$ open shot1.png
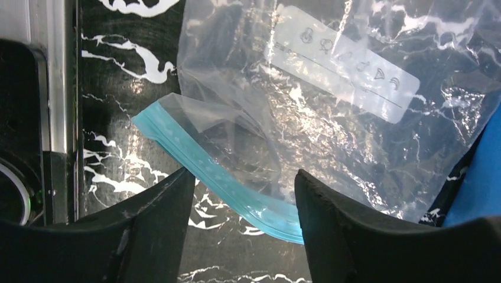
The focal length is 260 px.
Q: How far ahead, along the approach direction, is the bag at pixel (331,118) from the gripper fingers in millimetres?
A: 61 mm
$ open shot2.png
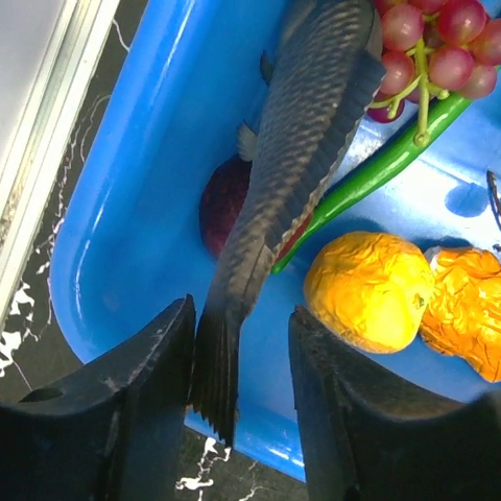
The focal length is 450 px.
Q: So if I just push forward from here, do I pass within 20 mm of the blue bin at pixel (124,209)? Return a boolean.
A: false
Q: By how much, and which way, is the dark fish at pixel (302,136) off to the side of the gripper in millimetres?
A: right 18 mm
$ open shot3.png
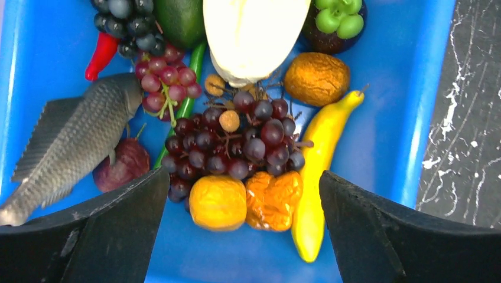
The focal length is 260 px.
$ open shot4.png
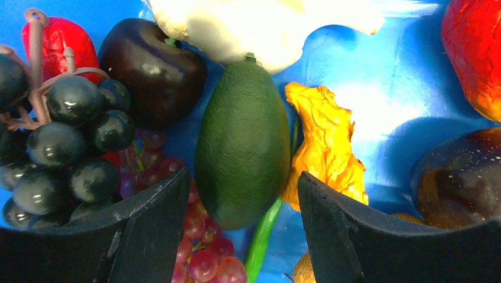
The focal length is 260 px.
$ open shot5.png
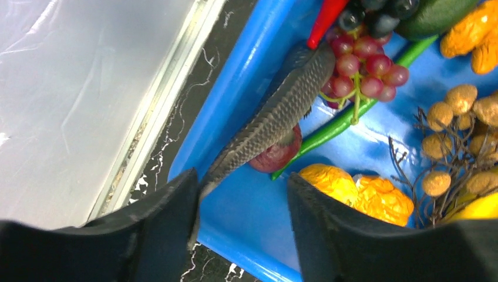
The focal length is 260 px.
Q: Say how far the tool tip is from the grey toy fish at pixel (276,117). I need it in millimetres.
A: 46 mm
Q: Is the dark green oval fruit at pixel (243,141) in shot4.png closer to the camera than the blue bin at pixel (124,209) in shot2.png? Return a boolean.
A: true
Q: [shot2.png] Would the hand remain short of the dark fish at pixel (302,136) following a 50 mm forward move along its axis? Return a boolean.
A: false
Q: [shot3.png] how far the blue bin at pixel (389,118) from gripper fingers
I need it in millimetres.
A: 124 mm
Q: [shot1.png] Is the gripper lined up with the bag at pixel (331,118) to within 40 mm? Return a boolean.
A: false
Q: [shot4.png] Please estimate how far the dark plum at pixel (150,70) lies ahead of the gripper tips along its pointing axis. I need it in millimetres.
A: 28 mm
